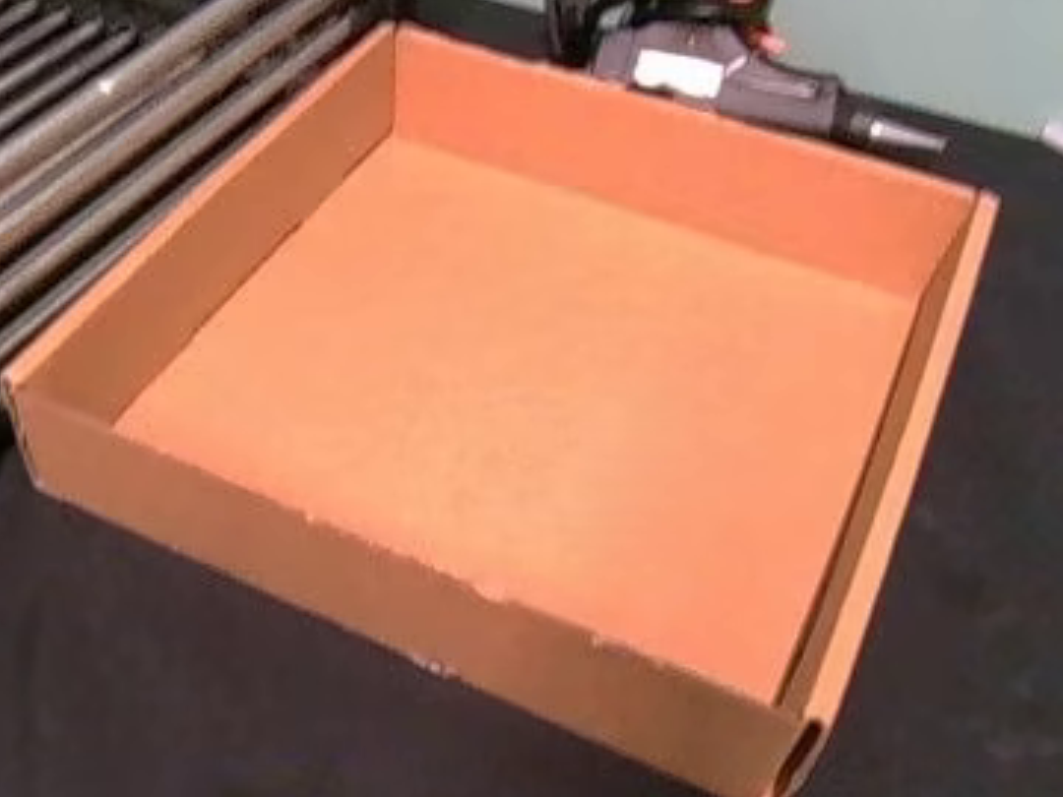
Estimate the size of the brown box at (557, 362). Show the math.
Real size ≈ 20.2 cm
Endpoints: (191, 198), (902, 518)
Apparent size = √((902 - 191)² + (518 - 198)²) = 780 px
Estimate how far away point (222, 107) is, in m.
0.342
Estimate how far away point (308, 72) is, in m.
0.375
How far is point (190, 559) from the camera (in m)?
0.293
